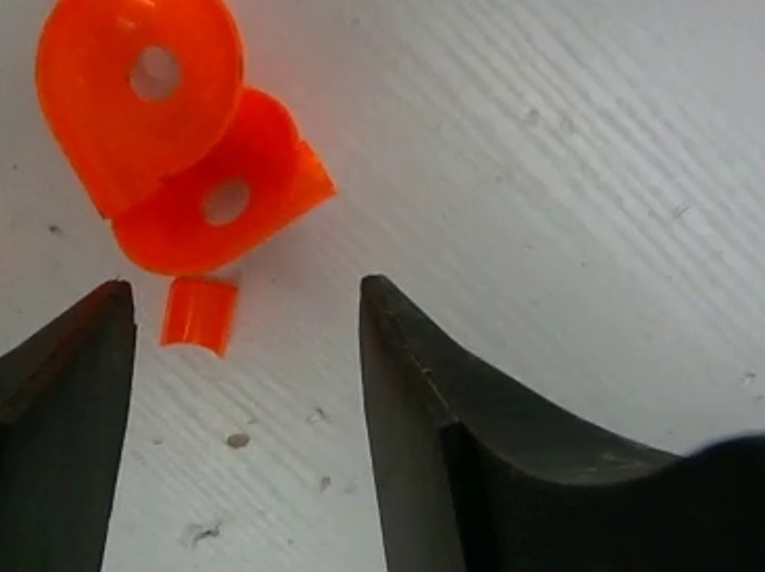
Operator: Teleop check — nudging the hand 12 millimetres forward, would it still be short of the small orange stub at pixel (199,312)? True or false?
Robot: True
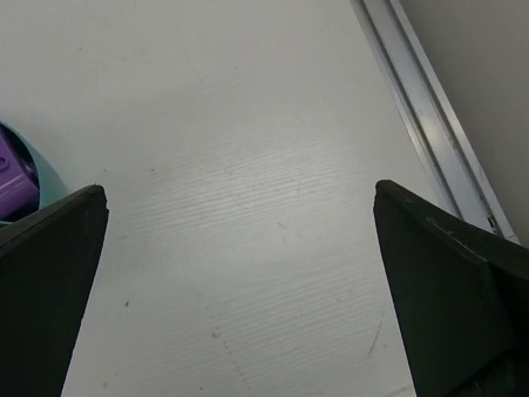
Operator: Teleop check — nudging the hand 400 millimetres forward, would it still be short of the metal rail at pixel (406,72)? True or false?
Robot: False
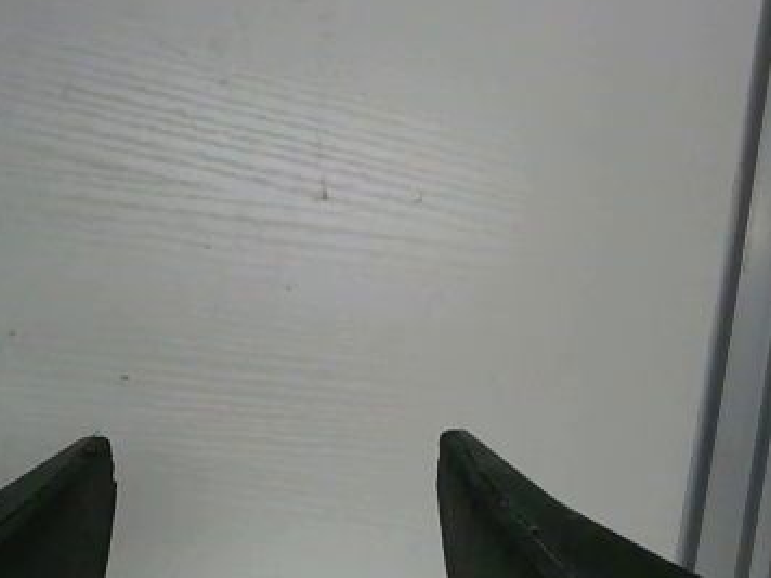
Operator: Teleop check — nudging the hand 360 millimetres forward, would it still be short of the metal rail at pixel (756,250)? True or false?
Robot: False
